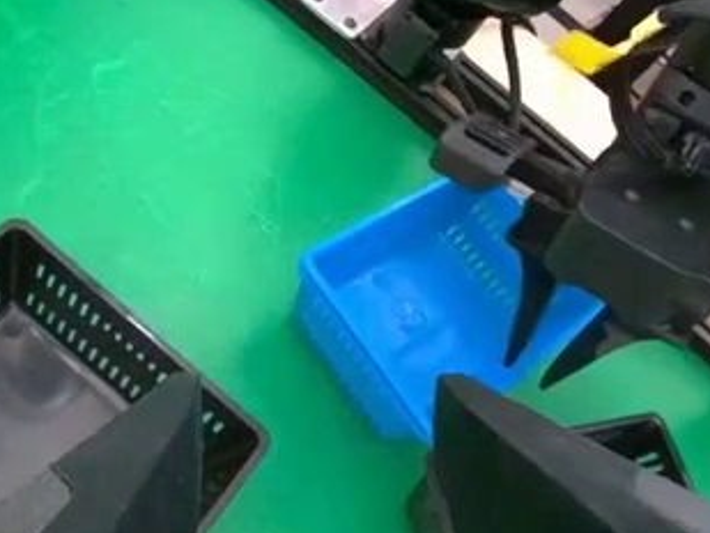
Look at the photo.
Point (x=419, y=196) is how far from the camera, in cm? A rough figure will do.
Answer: Somewhere near 43 cm.
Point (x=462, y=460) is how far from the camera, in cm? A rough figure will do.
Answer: Somewhere near 10 cm.
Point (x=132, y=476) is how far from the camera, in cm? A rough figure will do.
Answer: Somewhere near 7 cm.
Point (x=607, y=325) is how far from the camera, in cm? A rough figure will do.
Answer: Somewhere near 34 cm.
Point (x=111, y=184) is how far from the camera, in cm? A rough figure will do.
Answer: Somewhere near 42 cm.
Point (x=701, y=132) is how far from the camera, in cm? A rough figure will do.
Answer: Somewhere near 30 cm.
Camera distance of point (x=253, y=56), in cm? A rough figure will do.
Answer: Close to 51 cm.
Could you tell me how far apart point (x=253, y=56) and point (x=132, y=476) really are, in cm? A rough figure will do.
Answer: Roughly 47 cm.
